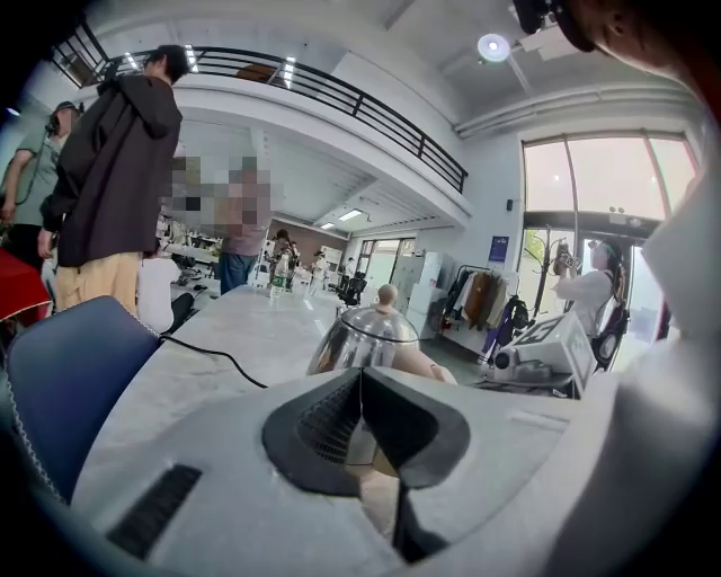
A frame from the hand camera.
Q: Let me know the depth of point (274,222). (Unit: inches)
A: 201.0 inches.
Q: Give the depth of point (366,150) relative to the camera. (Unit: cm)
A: About 186.8 centimeters from the camera.
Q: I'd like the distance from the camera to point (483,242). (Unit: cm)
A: Its depth is about 268.6 centimeters.
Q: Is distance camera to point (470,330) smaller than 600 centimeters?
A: yes
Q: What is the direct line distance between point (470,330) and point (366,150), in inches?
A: I'd say 122.3 inches.
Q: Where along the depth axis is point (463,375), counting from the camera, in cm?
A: The camera is 187.9 centimeters from point (463,375).
